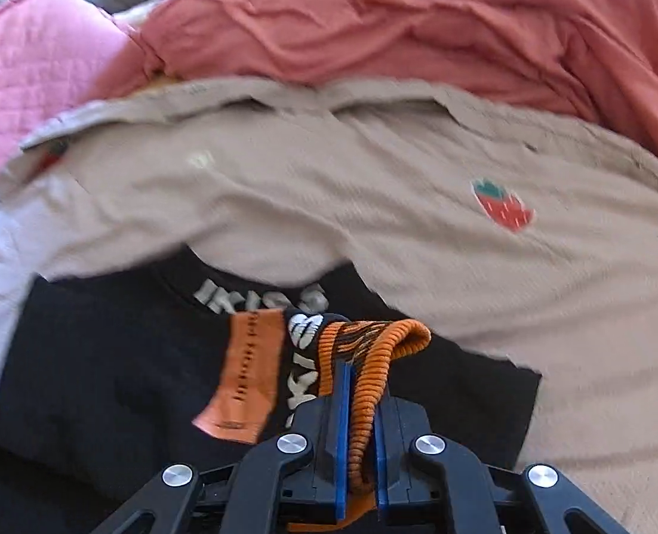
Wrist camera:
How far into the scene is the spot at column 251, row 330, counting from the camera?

9 inches.

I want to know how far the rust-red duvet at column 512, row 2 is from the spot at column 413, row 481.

21 inches.

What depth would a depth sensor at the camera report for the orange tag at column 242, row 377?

8 inches.

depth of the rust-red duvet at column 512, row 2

13 inches.

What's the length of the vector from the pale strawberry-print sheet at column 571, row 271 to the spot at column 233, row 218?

11 inches.

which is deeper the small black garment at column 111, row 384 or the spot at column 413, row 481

The small black garment at column 111, row 384.

